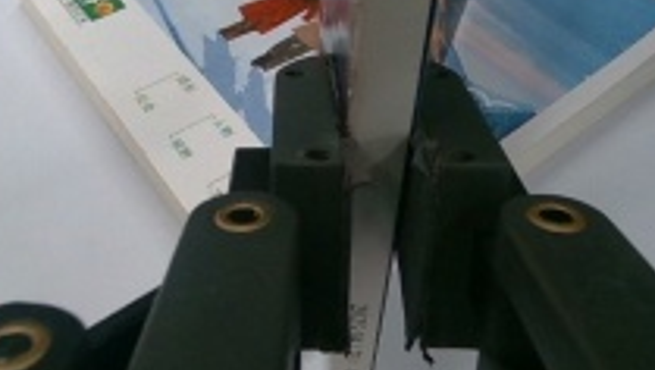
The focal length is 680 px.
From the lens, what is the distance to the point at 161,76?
0.225 metres

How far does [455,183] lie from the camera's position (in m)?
0.084

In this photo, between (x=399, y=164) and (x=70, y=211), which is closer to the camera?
(x=399, y=164)

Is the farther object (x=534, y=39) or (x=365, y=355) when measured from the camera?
(x=534, y=39)

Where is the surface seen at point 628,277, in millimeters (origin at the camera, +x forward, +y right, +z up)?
(68, 29, -9)

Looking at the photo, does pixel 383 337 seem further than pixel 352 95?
Yes

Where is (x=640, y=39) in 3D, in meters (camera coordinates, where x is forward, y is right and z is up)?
(0.240, 0.112, 0.052)

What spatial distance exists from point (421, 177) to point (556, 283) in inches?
1.02

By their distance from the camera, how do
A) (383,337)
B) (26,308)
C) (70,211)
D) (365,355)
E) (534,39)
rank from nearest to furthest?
(26,308) < (365,355) < (383,337) < (70,211) < (534,39)

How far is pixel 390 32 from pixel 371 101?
11mm

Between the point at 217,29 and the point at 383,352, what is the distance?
124 mm

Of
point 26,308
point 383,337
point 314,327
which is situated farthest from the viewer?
point 383,337

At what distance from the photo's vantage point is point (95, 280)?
0.663 ft

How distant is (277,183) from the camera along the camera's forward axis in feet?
0.273

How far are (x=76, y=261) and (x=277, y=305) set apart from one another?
0.159 m

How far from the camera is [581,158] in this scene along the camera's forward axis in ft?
0.759

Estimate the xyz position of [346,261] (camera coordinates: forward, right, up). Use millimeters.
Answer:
(86, 2, -9)

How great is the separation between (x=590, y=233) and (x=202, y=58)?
17.8cm

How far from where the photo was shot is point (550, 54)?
9.30 inches

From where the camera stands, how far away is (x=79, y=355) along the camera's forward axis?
6.2cm

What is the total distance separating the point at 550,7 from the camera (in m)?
0.251

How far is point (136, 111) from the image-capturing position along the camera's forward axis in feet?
0.708

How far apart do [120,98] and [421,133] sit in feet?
0.498
